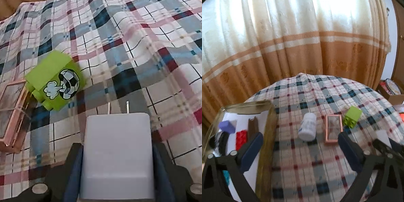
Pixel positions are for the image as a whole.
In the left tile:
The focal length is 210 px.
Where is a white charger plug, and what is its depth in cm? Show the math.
Location: (116, 132)
Edges: (82, 159), (153, 159)
Apparent size = 153 - 82 = 71 px
True size: about 3.7 cm
Depth = focal length * true size / apparent size = 210 * 3.7 / 71 = 10.9 cm
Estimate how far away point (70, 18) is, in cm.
26.7
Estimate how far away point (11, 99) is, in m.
0.181
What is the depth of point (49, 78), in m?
0.158
